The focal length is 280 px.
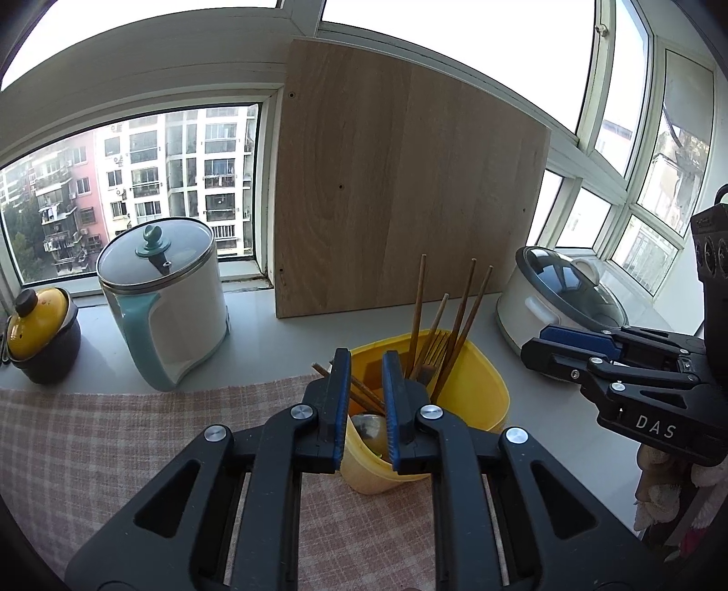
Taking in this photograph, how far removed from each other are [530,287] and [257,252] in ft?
1.564

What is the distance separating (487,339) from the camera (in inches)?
18.80

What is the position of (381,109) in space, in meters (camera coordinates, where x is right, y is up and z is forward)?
(0.023, 0.244, 0.330)

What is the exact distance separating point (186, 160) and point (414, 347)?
0.437 meters

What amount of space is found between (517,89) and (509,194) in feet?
1.022

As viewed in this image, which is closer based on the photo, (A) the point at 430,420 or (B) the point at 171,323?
(A) the point at 430,420

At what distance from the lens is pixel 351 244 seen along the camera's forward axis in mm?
417

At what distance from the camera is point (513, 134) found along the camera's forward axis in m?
0.424

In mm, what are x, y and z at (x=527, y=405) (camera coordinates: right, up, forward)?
(256, -187, 360)

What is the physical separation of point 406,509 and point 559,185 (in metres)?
0.991

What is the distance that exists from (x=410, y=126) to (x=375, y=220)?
15.4 cm

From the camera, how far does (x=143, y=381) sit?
27.2cm

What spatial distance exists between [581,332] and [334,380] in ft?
0.520

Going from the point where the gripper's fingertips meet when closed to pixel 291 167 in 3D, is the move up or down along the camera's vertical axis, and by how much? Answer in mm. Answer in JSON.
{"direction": "up", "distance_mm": 188}

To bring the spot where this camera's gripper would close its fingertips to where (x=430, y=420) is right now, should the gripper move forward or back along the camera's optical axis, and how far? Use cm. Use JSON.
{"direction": "back", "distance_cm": 5.7}

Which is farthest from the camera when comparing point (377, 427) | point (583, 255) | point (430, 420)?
point (583, 255)

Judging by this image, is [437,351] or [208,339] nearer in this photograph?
[437,351]

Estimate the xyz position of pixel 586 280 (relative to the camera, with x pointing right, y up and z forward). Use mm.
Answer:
(395, 11, 385)

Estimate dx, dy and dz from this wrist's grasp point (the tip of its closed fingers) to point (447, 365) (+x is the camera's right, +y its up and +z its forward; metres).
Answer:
(0.082, -0.042, 0.130)

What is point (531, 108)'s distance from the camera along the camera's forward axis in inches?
19.81

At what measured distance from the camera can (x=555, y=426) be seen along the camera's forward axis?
0.329 metres

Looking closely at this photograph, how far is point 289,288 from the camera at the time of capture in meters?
0.413

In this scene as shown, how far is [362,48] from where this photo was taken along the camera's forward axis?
0.900ft

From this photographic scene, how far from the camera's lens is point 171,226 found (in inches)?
12.31

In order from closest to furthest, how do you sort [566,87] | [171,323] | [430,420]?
[430,420] → [171,323] → [566,87]

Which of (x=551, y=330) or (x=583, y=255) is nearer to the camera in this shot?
(x=551, y=330)

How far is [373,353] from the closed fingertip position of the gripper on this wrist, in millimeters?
110
